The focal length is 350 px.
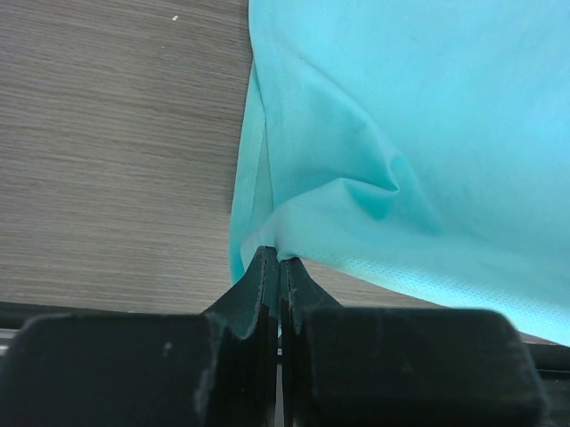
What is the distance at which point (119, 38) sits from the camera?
0.213 meters

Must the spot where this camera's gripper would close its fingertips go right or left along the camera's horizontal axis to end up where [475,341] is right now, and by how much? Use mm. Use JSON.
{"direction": "right", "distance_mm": 21}

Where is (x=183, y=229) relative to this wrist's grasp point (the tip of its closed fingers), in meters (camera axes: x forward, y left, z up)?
(0.110, 0.072, 0.008)

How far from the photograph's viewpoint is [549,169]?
0.277 metres

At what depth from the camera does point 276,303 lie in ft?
0.293

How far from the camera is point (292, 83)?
230 mm

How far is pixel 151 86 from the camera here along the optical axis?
225 mm

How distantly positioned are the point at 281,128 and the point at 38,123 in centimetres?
15.7

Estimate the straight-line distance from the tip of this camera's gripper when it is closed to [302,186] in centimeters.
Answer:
10.9

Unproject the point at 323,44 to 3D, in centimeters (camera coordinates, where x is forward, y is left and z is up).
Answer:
(22.7, -2.5, 11.1)

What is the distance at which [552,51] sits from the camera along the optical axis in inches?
9.77

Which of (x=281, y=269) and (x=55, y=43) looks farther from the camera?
(x=55, y=43)

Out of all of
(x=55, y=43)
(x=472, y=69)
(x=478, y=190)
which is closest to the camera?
(x=55, y=43)

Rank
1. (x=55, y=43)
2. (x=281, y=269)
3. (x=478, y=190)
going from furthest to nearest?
(x=478, y=190)
(x=55, y=43)
(x=281, y=269)

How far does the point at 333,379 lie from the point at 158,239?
0.249 meters

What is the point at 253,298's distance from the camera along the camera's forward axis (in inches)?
3.49

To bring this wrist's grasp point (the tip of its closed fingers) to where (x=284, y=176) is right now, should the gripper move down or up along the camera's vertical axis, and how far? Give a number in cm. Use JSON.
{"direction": "up", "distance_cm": 4.6}

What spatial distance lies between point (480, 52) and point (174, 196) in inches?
9.39

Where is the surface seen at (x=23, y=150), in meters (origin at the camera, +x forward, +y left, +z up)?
(0.227, 0.172, 0.042)

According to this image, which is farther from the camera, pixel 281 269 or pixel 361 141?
pixel 361 141

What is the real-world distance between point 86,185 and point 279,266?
0.610ft

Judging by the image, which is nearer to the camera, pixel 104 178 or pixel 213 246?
pixel 104 178

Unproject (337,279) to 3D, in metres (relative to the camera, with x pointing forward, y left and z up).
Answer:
(0.291, -0.043, -0.054)

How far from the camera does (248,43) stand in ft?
0.734

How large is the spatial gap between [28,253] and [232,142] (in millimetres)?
168

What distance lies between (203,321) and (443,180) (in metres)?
0.269

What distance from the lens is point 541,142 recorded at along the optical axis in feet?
0.882
